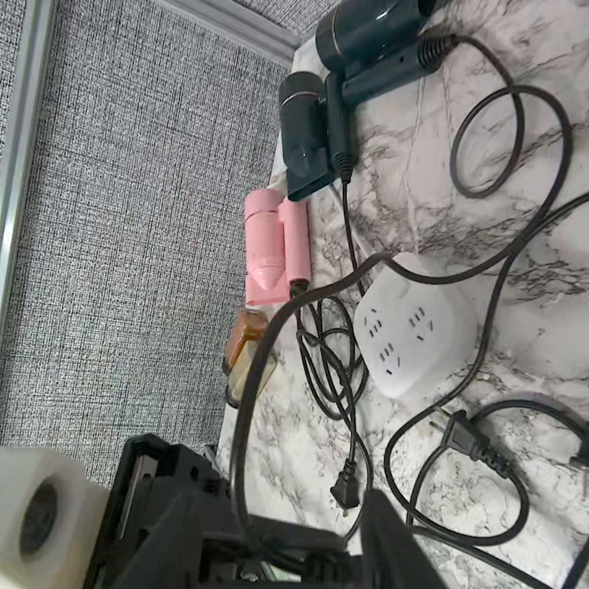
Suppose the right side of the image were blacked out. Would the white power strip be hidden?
Yes
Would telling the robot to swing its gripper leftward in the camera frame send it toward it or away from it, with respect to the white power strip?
Away from it
